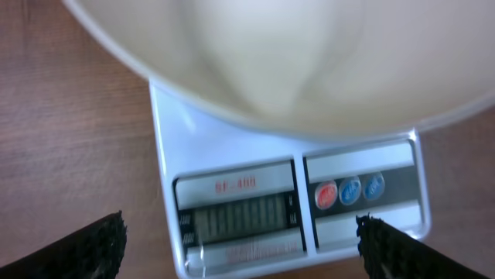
- gripper has to go right for the white scale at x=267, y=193? Yes or no?
- Yes.
- How far should I advance the hand so its fingertips are level with the white scale?
- Around 0.041 meters.
